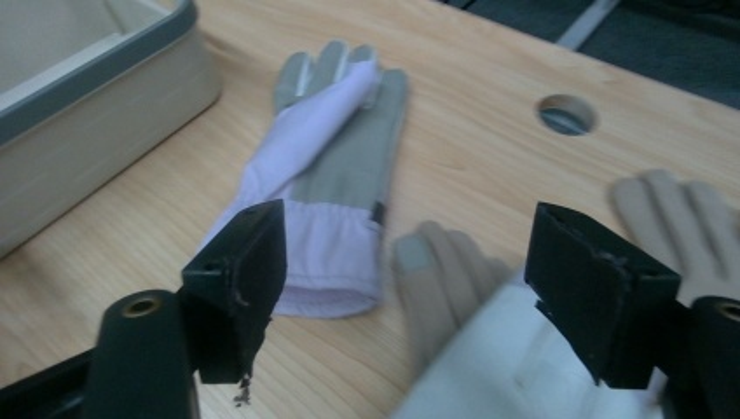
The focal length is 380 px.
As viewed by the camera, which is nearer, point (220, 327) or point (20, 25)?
point (220, 327)

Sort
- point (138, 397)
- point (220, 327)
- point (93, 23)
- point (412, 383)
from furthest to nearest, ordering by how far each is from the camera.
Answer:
point (93, 23), point (412, 383), point (220, 327), point (138, 397)

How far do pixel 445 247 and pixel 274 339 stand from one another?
0.120 meters

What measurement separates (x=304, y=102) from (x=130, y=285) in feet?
0.572

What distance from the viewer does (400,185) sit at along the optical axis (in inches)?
11.34

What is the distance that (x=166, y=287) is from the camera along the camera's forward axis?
0.823ft

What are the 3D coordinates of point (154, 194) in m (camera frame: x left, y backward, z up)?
(0.166, -0.291, 0.011)

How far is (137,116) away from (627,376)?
325 mm

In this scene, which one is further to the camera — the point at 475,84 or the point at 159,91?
the point at 475,84

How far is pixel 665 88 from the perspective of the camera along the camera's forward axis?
1.091 feet

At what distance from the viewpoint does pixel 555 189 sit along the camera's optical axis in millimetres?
281

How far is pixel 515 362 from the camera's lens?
0.171 m

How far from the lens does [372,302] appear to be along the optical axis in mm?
226

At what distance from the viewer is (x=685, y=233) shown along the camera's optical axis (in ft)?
0.782

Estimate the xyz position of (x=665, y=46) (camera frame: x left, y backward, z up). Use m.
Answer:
(-0.997, -1.266, 0.548)

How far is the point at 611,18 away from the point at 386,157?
152.8 cm

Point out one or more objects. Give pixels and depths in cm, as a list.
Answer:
- grey-rimmed plastic bin (105, 60): 24.3 cm

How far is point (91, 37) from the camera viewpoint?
1.277 ft
